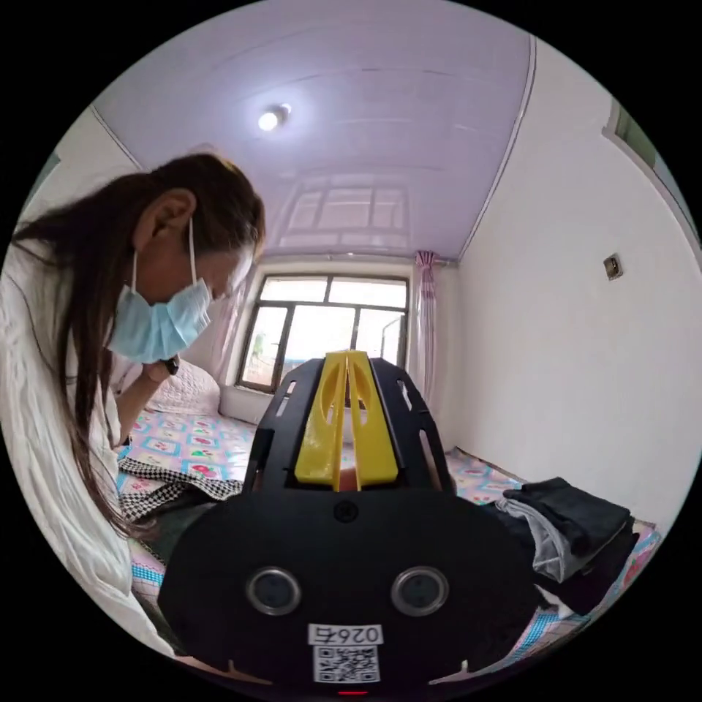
camera depth of point (295,323): 9 feet
farther one between point (253,395) and point (284,336): Point (284,336)
distant one of point (322,531), point (293,291): Point (293,291)
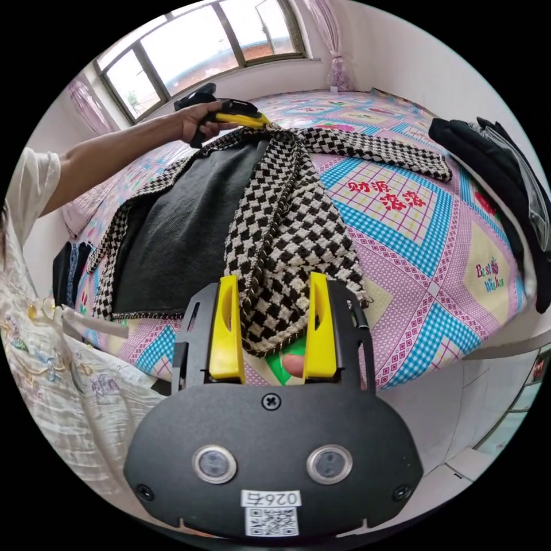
camera depth of point (250,168): 1 foot
farther one between point (258,214) and point (188,195): Point (188,195)
distant one of point (319,263), point (169,275): Point (169,275)
